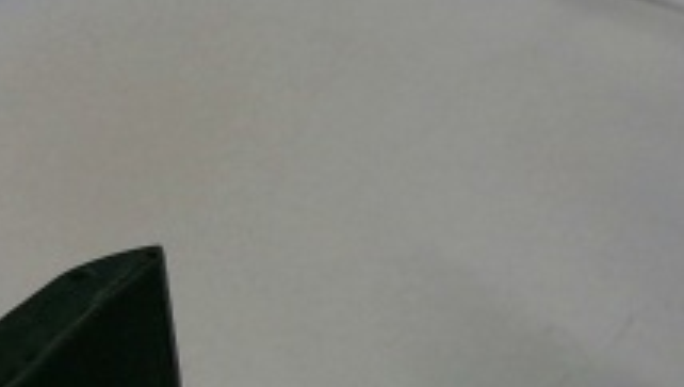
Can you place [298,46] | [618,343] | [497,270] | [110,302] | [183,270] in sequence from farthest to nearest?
[298,46] → [183,270] → [497,270] → [618,343] → [110,302]

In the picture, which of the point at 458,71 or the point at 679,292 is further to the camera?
the point at 458,71

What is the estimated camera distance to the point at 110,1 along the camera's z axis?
30.8 cm

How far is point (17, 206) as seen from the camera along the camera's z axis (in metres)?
0.239

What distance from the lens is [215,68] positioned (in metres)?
0.255

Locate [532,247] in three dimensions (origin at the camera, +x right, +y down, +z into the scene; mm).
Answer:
(47, 13, 166)

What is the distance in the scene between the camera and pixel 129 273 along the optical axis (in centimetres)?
8.7

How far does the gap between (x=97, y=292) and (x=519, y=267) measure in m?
0.107

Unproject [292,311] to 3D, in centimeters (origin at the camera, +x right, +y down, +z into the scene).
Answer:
(-1.2, 3.0, 17.7)

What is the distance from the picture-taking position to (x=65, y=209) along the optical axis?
0.230 m

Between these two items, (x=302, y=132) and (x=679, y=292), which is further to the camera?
(x=302, y=132)

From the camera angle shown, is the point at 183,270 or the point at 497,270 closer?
the point at 497,270

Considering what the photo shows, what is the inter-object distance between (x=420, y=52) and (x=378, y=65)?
0.014 meters

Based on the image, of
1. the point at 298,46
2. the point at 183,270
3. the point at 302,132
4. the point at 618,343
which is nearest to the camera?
the point at 618,343

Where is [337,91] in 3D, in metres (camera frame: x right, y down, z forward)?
(-0.001, -0.033, 0.226)

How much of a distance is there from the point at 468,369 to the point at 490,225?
0.130 ft

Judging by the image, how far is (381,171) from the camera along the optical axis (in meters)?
0.198

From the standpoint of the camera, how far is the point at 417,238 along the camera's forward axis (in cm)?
17.9

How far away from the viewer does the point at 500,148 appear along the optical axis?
0.190 meters

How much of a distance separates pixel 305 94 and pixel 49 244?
8.9 cm

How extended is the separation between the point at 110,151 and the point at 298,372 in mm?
115

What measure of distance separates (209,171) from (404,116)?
6.2 centimetres

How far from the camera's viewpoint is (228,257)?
19.6cm
